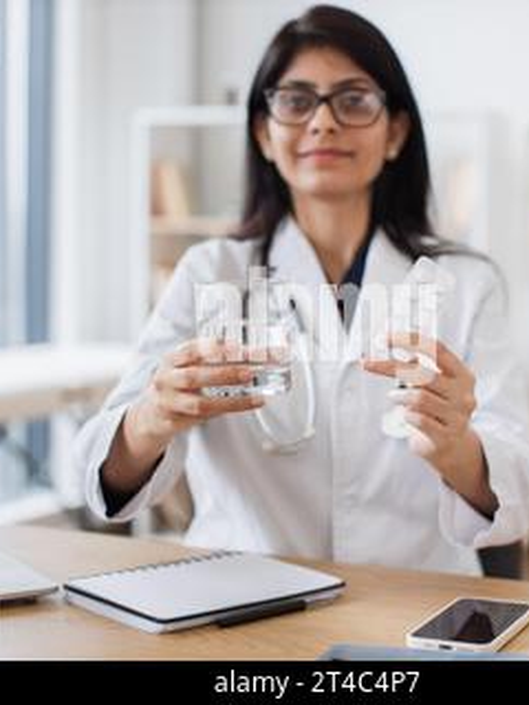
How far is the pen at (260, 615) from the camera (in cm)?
107.0
